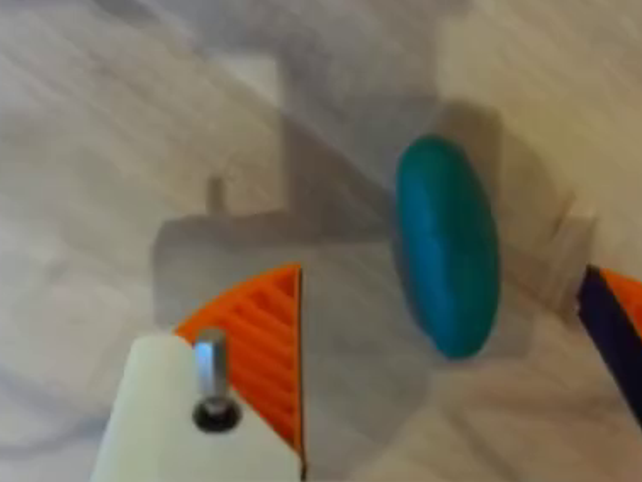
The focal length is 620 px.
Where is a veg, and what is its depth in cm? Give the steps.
Pixel: (447, 246)
Opposite edges: (438, 138), (461, 356)
Span in pixels = √((461 - 438)² + (356 - 138)²) = 219 px
Actual span ≈ 8.7 cm
Depth = focal length · actual span / span in pixels = 620 · 8.7 / 219 = 24.6 cm
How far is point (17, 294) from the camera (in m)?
0.238
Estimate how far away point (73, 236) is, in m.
0.235
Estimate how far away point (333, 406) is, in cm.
27.3
